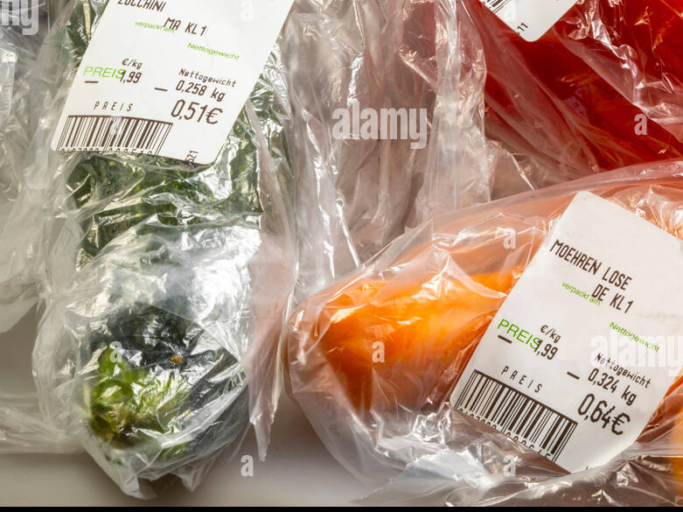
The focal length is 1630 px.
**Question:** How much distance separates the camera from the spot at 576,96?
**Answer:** 395 millimetres.

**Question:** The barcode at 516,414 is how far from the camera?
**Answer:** 355 millimetres.

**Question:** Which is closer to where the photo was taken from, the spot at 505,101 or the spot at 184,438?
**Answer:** The spot at 184,438.

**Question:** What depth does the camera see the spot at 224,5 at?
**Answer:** 394 millimetres.

